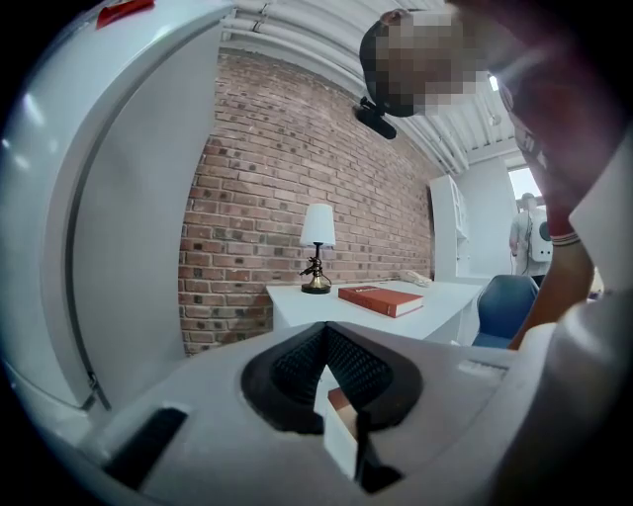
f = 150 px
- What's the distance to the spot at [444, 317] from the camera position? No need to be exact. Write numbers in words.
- three hundred twenty millimetres
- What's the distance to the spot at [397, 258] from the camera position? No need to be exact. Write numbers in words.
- one thousand one hundred seventy-eight millimetres
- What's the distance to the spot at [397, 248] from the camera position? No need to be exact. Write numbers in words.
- one thousand one hundred eighty-three millimetres
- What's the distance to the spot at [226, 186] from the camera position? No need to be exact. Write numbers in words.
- six hundred eight millimetres
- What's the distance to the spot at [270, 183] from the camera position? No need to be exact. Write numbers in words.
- seven hundred twelve millimetres
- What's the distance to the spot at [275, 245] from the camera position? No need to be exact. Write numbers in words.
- seven hundred nineteen millimetres
